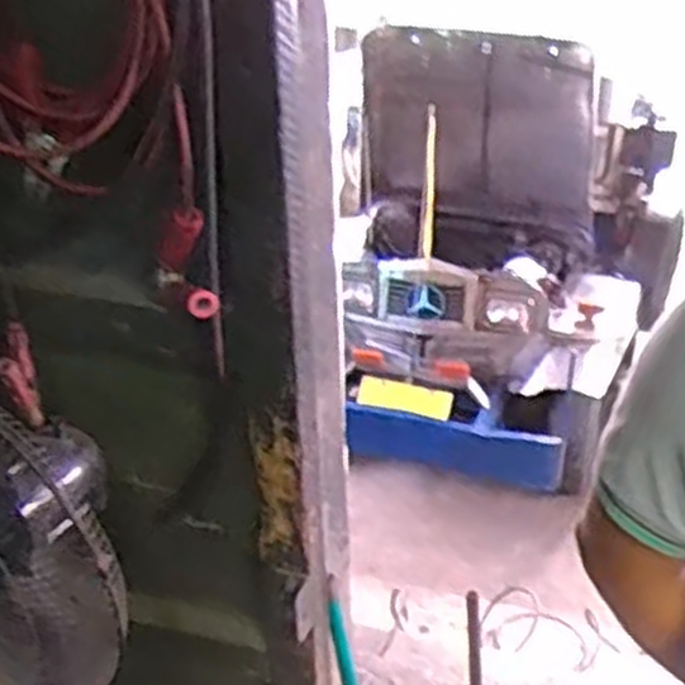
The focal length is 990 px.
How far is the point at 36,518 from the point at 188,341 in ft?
0.88

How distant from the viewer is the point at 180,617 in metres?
1.27

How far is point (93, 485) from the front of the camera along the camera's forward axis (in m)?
1.09

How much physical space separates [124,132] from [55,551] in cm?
44.4

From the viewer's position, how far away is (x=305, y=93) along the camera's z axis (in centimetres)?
107.9

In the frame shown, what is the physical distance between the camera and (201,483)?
124.8 cm

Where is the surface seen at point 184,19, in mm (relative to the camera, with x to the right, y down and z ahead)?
(-156, -318, 1008)

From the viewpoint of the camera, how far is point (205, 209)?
1.06 meters

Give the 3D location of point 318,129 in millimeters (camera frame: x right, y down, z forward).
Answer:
(-25, -232, 1104)

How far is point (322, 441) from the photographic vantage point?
1.24 m

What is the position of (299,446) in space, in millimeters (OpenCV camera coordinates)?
(-50, 124, 1157)

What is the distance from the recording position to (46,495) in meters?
1.01

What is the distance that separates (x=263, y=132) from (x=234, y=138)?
3.2cm

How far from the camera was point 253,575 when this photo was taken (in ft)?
4.20

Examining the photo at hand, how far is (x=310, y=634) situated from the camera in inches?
50.22
